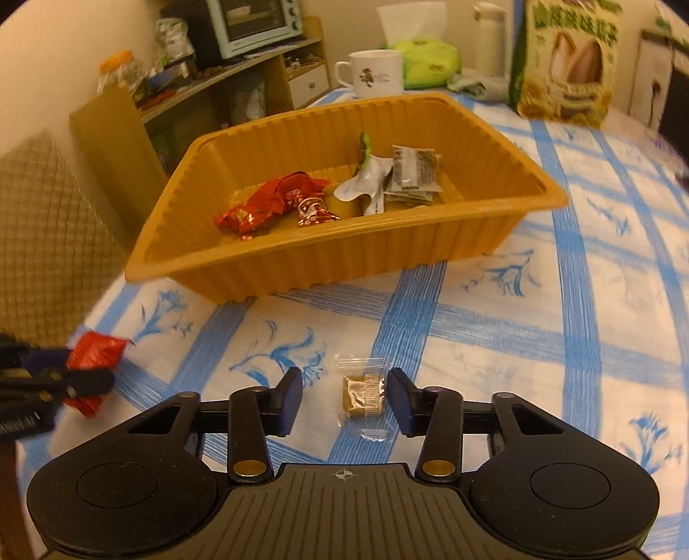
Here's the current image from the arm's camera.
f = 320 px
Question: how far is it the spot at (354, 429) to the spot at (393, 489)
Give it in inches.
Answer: 4.4 inches

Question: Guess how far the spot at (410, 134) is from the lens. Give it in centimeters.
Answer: 30.2 centimeters

